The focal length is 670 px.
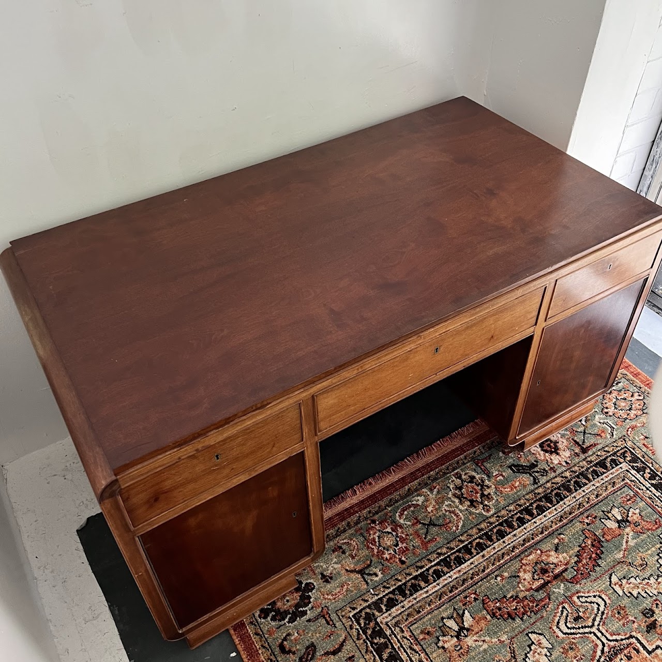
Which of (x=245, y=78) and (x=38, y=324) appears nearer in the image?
(x=38, y=324)

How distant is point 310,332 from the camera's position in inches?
44.8

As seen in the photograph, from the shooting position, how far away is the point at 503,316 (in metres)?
1.28

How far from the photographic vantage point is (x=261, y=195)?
1436 millimetres

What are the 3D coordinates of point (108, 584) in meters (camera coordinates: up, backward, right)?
(-0.58, -1.51, -0.50)

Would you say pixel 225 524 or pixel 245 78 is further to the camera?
pixel 245 78

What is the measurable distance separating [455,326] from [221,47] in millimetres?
741

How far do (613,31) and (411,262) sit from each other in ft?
2.49

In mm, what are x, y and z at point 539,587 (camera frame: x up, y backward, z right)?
(-571, -1481, 463)

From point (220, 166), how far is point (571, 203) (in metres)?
0.78

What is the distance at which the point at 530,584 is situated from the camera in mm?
1486

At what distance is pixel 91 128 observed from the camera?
4.34ft

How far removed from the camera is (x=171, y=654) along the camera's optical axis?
4.60 feet

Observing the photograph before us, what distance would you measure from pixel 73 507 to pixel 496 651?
104 centimetres

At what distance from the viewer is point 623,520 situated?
5.23ft

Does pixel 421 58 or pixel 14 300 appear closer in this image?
pixel 14 300

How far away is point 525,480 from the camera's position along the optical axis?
1.68 m

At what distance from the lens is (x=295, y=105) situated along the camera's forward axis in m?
1.54

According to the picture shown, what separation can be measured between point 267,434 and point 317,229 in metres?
0.45

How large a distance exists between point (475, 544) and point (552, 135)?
1.03m

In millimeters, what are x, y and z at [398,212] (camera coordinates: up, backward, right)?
(245, -1380, 140)
